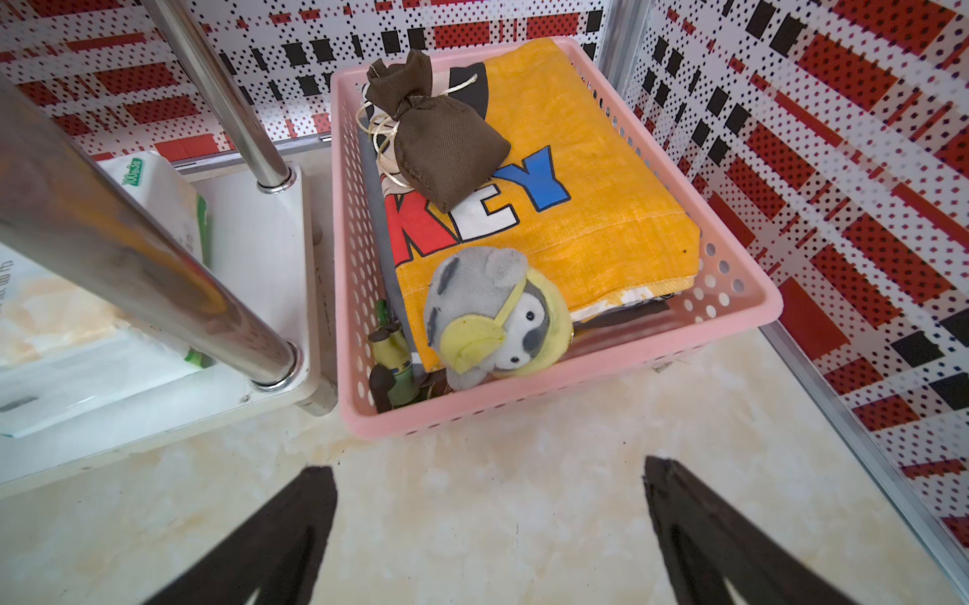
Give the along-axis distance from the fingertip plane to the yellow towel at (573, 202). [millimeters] That'd be 188 mm.
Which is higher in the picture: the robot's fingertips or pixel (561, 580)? The robot's fingertips are higher in the picture.
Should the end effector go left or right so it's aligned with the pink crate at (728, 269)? For the pink crate at (728, 269), it's right.
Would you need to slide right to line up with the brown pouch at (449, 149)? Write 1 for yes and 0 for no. 0
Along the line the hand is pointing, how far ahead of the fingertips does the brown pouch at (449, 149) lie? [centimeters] The brown pouch at (449, 149) is 20.2 cm ahead.
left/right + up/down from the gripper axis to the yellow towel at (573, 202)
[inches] Shift 2.4 in right and 1.4 in up.
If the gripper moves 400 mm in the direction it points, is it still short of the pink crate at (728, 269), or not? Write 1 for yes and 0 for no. 0
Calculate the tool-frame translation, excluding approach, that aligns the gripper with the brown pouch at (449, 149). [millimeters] It's 30 mm left and 68 mm up.
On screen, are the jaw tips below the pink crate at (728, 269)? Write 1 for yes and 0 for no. 1.
